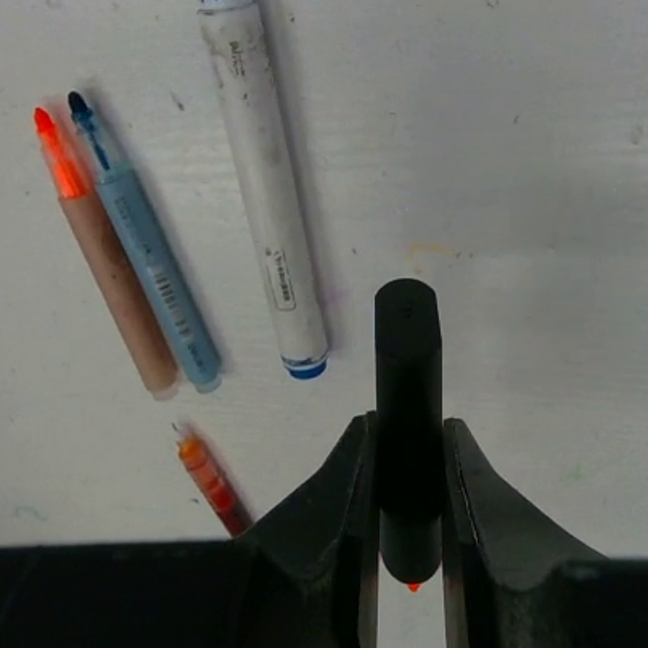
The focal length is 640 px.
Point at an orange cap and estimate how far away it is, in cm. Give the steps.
Position in the image: (61, 163)
Endpoints: (40, 108), (75, 196)
Apparent size = √((75 - 40)² + (196 - 108)²) = 95 px
Real size ≈ 2.6 cm
Distance = focal length · real size / apparent size = 640 · 2.6 / 95 = 17.5 cm
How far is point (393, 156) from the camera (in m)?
0.17
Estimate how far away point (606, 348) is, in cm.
19.6
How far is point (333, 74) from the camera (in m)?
0.16
